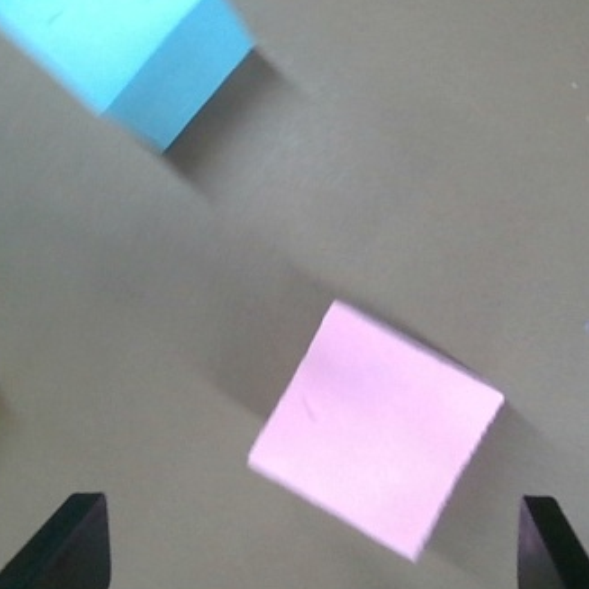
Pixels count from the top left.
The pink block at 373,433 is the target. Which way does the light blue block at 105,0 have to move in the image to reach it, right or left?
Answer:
right
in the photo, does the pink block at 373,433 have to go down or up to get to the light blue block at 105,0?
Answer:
up
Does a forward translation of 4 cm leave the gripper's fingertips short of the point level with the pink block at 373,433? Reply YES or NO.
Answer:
YES
